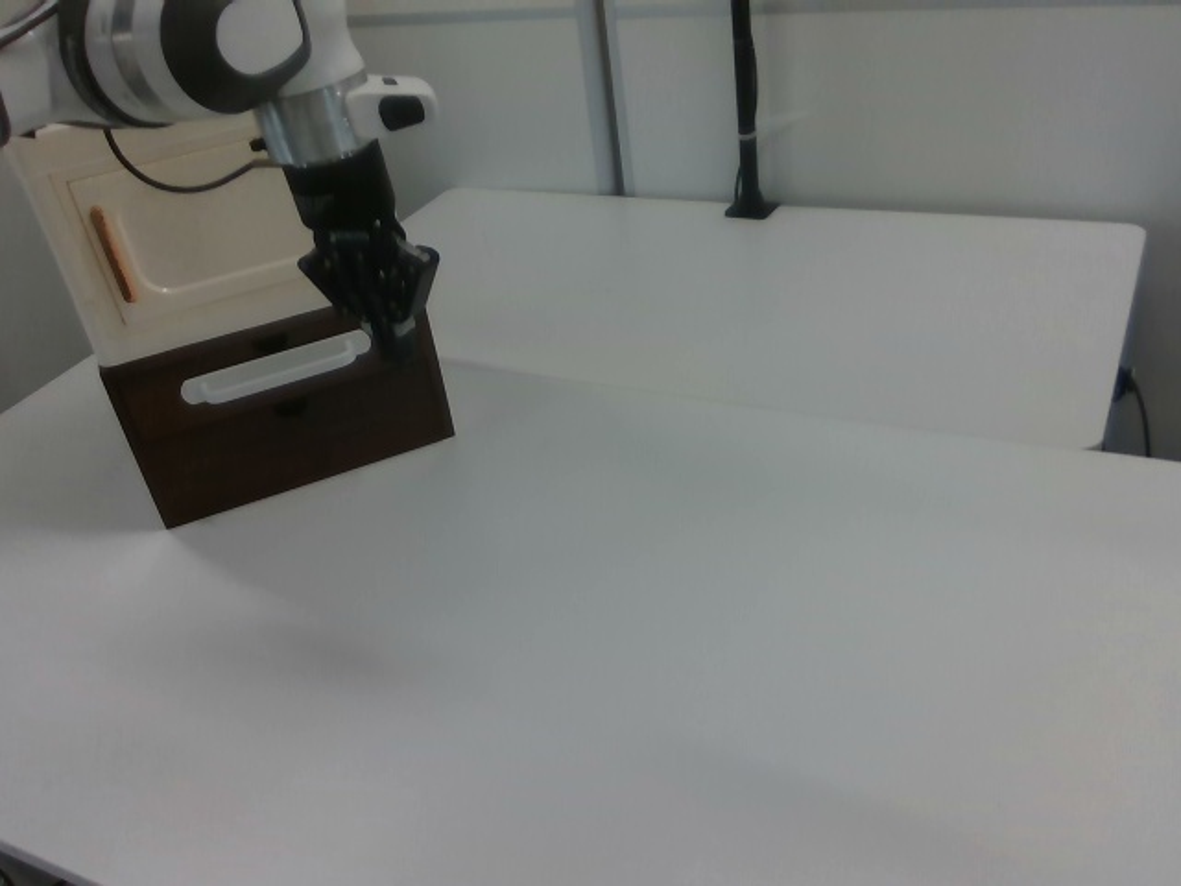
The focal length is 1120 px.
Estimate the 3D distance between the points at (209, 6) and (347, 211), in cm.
18.5
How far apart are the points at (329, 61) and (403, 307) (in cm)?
19.3
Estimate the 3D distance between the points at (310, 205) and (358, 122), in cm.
7.5
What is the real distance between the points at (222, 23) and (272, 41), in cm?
3.8
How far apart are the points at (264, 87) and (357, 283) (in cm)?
19.9
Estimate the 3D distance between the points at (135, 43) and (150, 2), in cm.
2.6
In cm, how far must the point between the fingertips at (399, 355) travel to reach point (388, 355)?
0.9
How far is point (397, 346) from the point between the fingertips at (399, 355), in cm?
2.2
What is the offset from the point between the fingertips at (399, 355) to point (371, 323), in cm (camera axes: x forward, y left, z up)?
-2.1, 1.9, 2.4
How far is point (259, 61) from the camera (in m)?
0.72
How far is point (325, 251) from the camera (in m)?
0.90
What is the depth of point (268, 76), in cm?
72.7
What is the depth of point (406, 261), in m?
0.87
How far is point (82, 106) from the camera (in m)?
0.75
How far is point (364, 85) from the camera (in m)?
0.81
